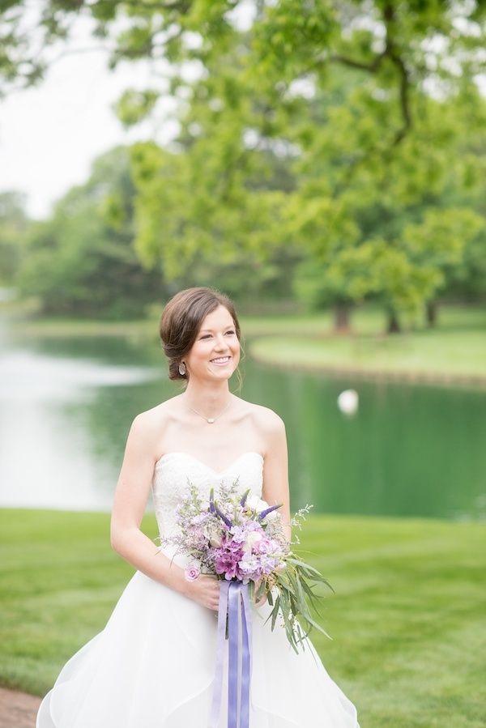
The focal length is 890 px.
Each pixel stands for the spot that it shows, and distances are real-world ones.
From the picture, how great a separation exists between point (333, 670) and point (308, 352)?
3069cm

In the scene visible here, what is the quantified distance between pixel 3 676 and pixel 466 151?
140ft

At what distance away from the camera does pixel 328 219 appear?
35.8ft

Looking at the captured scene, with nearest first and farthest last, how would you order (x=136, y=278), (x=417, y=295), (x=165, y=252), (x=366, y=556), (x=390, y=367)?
(x=366, y=556) < (x=417, y=295) < (x=165, y=252) < (x=390, y=367) < (x=136, y=278)

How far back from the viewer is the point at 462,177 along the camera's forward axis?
12.6 m

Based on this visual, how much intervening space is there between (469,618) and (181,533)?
14.5ft

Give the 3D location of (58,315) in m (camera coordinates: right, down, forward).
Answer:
(-13.13, -3.46, 63.44)

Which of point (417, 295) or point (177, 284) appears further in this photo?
point (177, 284)

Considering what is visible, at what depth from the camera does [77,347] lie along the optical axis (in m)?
45.2

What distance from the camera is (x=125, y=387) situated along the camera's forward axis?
94.6 ft

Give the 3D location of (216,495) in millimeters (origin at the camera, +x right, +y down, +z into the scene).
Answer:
(-86, 430, 2896)

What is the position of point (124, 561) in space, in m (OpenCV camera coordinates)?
(-1.08, 1.81, 8.13)

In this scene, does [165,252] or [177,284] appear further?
[177,284]

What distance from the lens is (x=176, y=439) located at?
10.2 ft

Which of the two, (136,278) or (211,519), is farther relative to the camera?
(136,278)

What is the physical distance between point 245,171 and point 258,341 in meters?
31.8

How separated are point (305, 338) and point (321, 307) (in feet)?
7.25

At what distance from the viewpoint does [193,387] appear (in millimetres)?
3180

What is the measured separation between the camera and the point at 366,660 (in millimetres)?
5730

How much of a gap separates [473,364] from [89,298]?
35397mm

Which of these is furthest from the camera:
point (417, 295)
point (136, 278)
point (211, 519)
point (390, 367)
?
point (136, 278)

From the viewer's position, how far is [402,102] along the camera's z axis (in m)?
10.8

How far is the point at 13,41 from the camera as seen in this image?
379 inches
